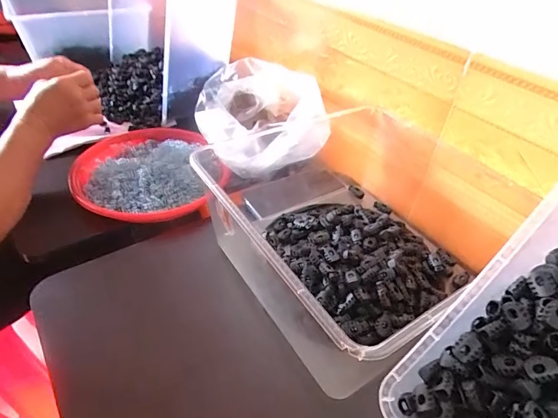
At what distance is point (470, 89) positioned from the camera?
0.46m

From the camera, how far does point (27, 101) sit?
54.2 centimetres

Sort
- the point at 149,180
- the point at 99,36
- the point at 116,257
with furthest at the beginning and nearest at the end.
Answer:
the point at 99,36 → the point at 149,180 → the point at 116,257

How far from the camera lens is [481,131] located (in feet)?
1.48

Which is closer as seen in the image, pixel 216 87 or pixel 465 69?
pixel 465 69

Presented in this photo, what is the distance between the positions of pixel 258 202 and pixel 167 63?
50.1cm

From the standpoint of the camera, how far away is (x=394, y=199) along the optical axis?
0.60 m

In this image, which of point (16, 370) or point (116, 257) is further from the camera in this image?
point (16, 370)

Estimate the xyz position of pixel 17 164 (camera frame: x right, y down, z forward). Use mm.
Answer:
(-374, -64, 547)

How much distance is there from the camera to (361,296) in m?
0.43

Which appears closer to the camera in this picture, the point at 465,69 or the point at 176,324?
the point at 465,69

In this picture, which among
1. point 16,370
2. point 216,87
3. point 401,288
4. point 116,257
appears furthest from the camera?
point 16,370

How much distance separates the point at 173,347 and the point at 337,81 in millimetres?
495

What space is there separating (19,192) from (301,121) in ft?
1.35

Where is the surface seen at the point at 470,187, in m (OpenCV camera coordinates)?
(0.251, -0.029, 0.501)

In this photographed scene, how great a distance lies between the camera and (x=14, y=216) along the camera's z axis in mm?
529

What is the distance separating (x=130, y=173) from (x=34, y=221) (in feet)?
0.48

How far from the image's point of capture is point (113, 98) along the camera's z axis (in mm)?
822

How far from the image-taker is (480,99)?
449mm

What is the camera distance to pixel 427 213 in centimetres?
55.1

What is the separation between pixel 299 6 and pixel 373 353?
2.401 feet

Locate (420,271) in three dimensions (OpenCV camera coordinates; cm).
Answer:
(17.9, 7.9, 48.4)

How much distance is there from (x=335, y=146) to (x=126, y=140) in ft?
1.23
